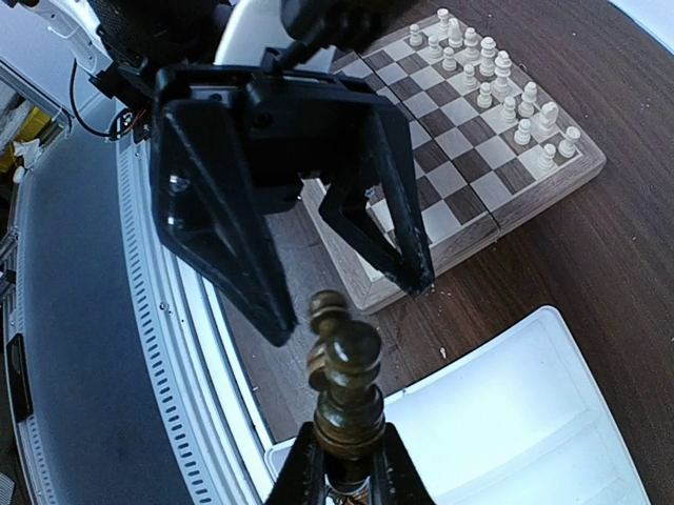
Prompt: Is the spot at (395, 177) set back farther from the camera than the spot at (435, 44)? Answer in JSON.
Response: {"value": false}

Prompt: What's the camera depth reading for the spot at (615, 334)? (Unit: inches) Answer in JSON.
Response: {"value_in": 9.9}

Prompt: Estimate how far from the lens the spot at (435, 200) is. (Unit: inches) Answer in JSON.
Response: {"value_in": 12.3}

